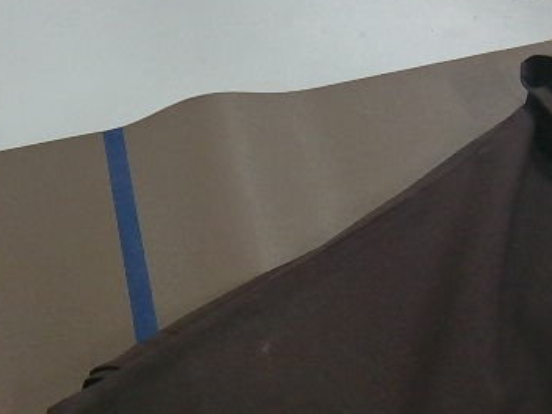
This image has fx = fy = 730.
Out of the spot at pixel [140, 262] and the spot at pixel [535, 50], the one further from the camera is the spot at pixel [535, 50].
The range from the camera to the spot at pixel [25, 74] is 52.6 cm.
Between the spot at pixel [328, 39] and the spot at pixel [32, 284], the nearer to the camera turns out to be the spot at pixel [32, 284].
